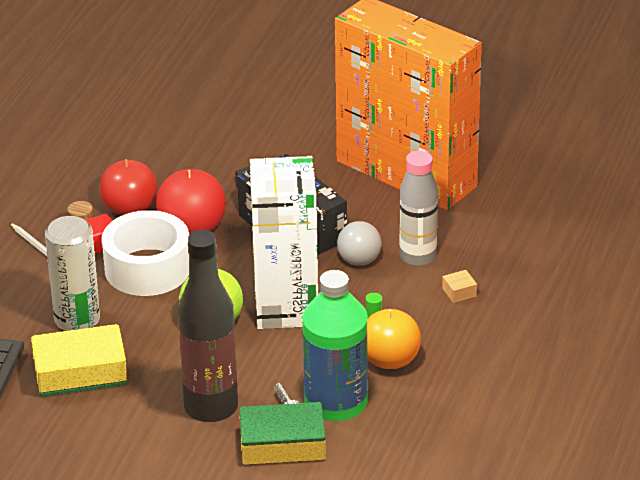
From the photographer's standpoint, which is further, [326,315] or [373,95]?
[373,95]

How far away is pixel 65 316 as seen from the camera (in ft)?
8.941

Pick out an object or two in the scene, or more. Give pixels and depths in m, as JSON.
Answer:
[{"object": "pencil", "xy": [30, 239], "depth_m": 2.871}, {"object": "sponge", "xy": [79, 360], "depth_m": 2.644}]

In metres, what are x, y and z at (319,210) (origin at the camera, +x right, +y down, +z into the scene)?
(-0.001, -0.035, 2.818)

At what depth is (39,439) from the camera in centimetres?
260.0

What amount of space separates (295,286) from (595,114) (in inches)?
22.47

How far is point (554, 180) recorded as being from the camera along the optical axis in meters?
2.962

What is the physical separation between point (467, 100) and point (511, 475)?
0.518 metres

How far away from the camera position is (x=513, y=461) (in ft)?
8.403

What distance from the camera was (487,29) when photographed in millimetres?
3237

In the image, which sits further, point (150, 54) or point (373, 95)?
point (150, 54)

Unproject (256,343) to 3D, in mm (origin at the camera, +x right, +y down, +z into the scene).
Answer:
(-72, 118, 2723)

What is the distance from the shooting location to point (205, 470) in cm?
255.8

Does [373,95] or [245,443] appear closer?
[245,443]

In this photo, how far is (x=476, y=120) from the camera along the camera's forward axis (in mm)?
2887

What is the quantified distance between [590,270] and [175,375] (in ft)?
1.684

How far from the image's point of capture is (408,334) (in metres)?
2.650

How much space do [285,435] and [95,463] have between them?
20.8 centimetres
